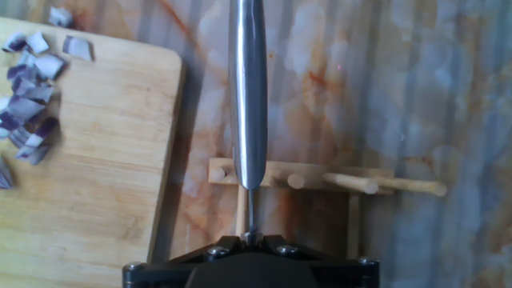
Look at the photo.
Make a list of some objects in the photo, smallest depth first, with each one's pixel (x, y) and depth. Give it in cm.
wooden peg rack: [357, 182], 22.4 cm
chopped red onion piece: [22, 109], 26.9 cm
chopped red onion piece: [9, 122], 26.9 cm
chopped red onion piece: [18, 137], 27.1 cm
chopped red onion piece: [21, 86], 27.1 cm
chopped red onion piece: [4, 133], 27.2 cm
chopped red onion piece: [13, 72], 27.6 cm
chopped red onion piece: [16, 42], 27.7 cm
chopped red onion piece: [4, 102], 27.7 cm
chopped red onion piece: [6, 177], 27.7 cm
chopped red onion piece: [42, 93], 27.7 cm
chopped red onion piece: [50, 124], 27.8 cm
chopped red onion piece: [34, 156], 27.8 cm
chopped red onion piece: [37, 42], 28.1 cm
chopped red onion piece: [51, 66], 28.1 cm
wooden cutting board: [74, 218], 28.2 cm
chopped red onion piece: [26, 58], 28.2 cm
chopped red onion piece: [78, 47], 28.3 cm
chopped red onion piece: [58, 17], 29.6 cm

